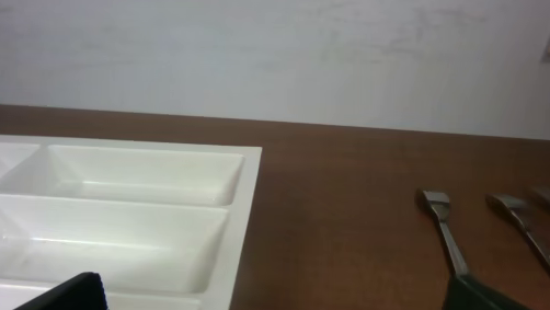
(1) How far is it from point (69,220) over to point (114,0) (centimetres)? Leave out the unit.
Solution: 38.6
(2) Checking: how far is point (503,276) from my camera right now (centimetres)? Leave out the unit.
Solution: 32.6
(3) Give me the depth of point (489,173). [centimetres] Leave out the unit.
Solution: 49.3
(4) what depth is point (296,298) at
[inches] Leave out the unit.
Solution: 11.8
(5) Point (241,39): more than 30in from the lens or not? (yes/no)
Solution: no
